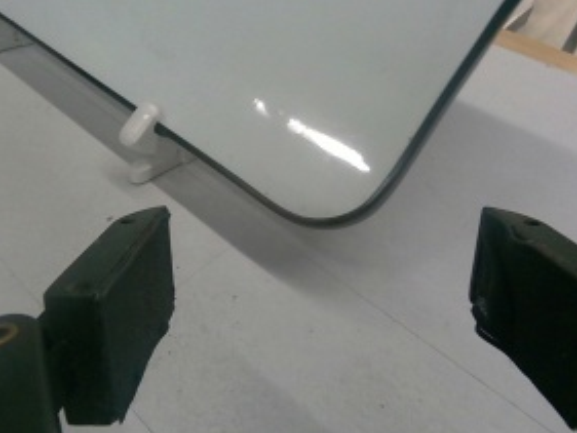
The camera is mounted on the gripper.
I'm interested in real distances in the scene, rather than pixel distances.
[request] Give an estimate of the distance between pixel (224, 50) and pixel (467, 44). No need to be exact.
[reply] Just about 10 centimetres.
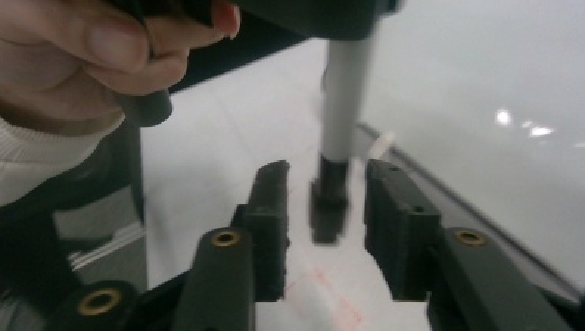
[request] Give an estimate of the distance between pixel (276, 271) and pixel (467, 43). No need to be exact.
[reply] Just about 39 centimetres.
